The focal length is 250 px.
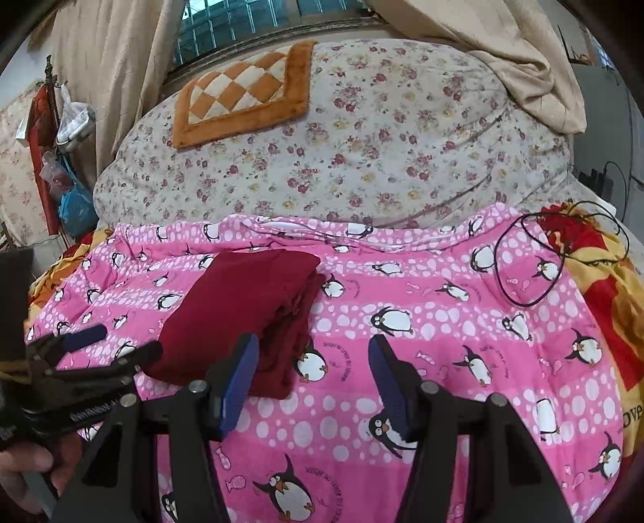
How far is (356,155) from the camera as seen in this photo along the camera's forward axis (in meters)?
0.471

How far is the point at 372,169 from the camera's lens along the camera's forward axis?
0.464 metres

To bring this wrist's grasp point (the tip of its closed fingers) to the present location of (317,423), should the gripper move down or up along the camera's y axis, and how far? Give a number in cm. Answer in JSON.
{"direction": "down", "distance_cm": 9.6}

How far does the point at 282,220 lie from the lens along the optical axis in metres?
0.471

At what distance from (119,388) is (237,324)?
0.471 ft

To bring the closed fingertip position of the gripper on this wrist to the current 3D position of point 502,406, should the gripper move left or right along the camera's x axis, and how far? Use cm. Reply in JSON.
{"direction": "right", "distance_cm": 6.5}

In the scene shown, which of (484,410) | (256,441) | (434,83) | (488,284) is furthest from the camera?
(434,83)

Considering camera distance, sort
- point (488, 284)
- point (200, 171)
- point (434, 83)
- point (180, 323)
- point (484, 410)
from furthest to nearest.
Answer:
1. point (200, 171)
2. point (434, 83)
3. point (488, 284)
4. point (180, 323)
5. point (484, 410)

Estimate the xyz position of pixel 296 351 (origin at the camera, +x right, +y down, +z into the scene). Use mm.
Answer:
(-17, 84, 263)

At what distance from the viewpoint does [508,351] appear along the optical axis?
0.647 feet

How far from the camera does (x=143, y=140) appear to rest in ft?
1.886

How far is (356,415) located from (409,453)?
2.38 inches

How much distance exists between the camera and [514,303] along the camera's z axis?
0.822 ft

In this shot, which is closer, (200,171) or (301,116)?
(301,116)

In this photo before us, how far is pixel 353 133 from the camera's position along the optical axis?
1.511 feet

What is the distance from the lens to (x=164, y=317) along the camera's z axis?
1.148ft

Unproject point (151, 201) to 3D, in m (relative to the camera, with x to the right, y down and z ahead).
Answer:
(-0.496, -0.227, 0.627)

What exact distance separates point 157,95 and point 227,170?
61.8 cm

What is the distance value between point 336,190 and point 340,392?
390 millimetres

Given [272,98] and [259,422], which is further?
[272,98]

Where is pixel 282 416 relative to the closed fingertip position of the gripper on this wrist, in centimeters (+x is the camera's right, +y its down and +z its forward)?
(-2.8, 9.5, 7.2)

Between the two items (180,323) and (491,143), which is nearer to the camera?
(180,323)

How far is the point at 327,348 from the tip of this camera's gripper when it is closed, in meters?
0.143

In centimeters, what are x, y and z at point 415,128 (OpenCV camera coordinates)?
(22.6, -31.7, 43.3)

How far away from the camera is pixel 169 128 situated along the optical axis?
54.4 centimetres

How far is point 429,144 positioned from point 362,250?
0.288 m

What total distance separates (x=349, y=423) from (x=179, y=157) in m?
0.724
